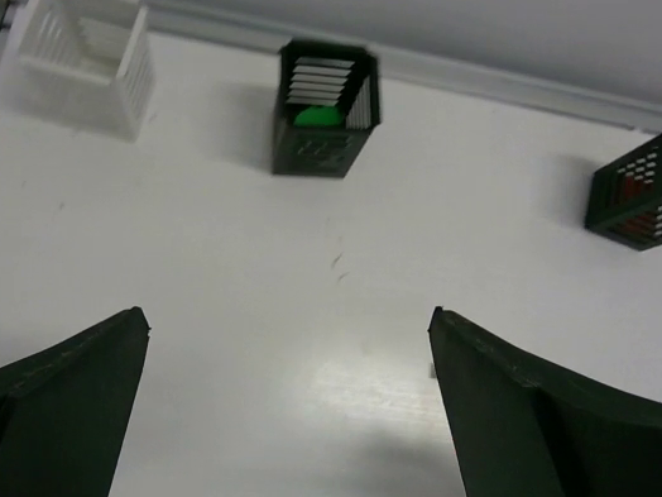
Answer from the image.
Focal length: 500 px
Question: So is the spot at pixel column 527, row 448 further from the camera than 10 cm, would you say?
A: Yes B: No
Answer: B

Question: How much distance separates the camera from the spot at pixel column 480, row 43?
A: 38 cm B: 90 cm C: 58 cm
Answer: C

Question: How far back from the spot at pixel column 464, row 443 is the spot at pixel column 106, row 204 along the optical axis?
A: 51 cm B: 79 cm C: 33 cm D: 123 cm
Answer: C

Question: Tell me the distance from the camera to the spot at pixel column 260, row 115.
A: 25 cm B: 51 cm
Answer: B

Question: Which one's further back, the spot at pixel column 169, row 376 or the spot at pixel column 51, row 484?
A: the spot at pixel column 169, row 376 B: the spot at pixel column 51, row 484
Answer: A

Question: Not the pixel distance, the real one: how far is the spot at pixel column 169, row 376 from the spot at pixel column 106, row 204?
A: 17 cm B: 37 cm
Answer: A

